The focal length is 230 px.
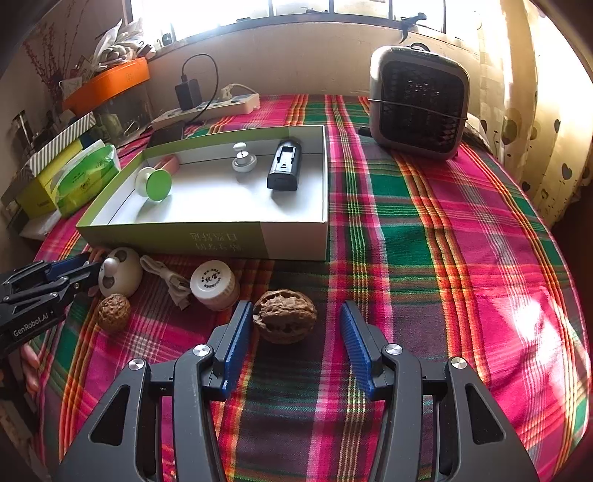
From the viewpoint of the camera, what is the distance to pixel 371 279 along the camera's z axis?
0.138m

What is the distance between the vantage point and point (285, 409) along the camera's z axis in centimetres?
9.4

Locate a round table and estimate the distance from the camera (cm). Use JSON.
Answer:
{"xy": [463, 222], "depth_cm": 16.3}

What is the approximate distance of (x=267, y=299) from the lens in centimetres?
11.1

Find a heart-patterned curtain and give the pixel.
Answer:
(537,122)

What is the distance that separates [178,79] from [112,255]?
0.581m

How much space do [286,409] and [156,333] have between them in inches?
3.74

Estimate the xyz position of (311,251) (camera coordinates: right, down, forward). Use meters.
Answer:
(0.010, 0.002, 0.142)

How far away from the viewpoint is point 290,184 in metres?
0.189

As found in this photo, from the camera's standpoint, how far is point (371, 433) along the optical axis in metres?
0.080

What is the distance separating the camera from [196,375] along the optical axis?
63mm

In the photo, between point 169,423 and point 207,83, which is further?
point 207,83

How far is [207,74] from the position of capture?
435mm

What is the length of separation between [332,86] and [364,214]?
0.458 m

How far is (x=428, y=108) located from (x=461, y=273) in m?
0.178

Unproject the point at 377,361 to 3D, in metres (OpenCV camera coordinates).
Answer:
(0.030, 0.040, 0.071)

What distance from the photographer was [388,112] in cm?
20.4

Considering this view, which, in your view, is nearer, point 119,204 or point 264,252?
point 264,252

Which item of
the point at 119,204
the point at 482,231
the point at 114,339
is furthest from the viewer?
the point at 119,204
